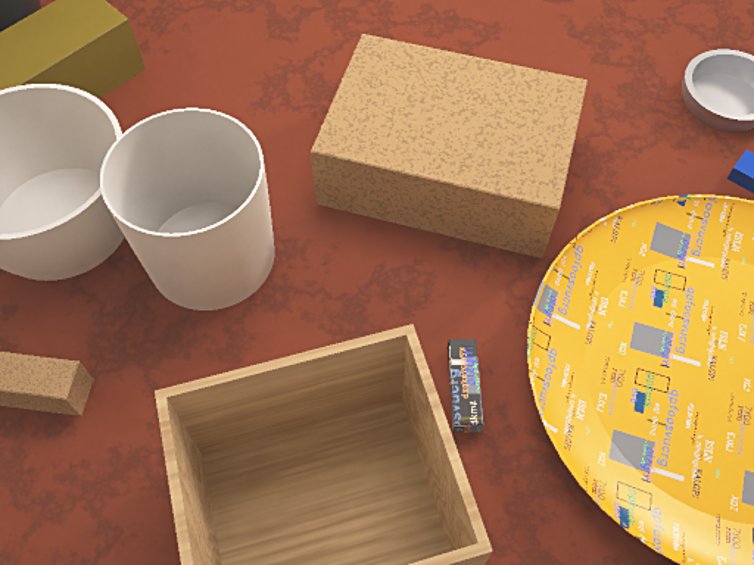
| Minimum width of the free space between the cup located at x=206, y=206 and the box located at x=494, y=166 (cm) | 3.3 centimeters |
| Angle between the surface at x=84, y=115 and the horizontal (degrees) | 85° |
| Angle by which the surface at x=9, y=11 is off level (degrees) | 83° |
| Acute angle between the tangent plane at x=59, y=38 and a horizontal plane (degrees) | 0° |
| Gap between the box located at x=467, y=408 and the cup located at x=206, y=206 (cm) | 11.9 centimeters |
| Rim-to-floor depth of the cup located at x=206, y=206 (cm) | 8.1 centimeters |
